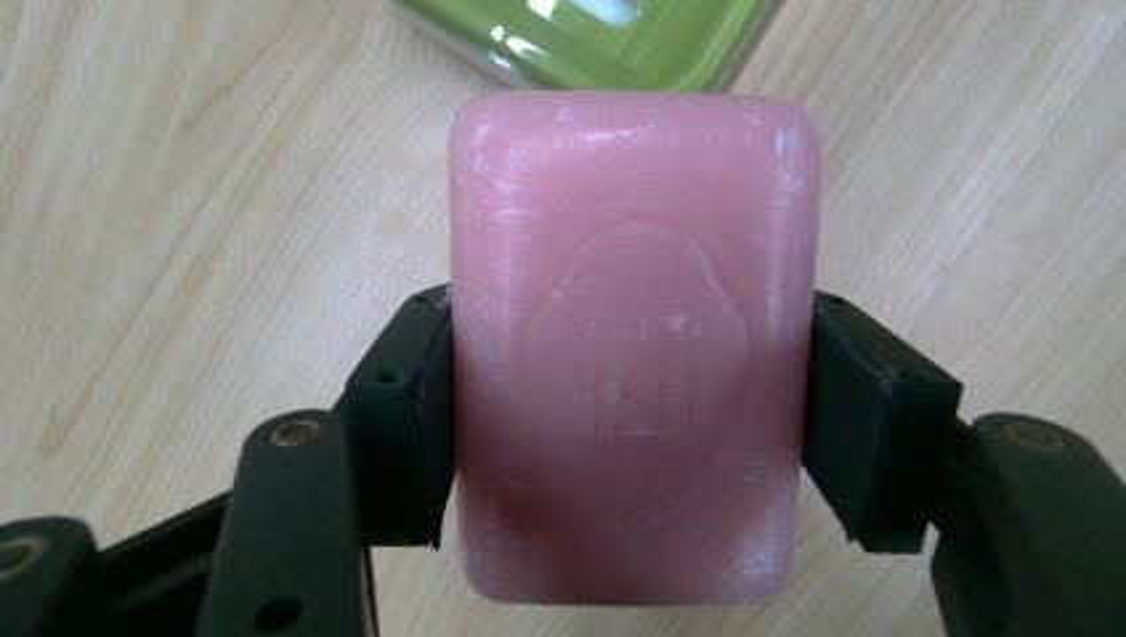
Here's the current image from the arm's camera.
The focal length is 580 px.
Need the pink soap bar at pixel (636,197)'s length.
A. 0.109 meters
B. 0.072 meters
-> B
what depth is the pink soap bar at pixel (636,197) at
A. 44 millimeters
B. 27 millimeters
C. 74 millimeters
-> C
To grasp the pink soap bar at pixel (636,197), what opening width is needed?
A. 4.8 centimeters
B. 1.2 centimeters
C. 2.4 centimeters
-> A
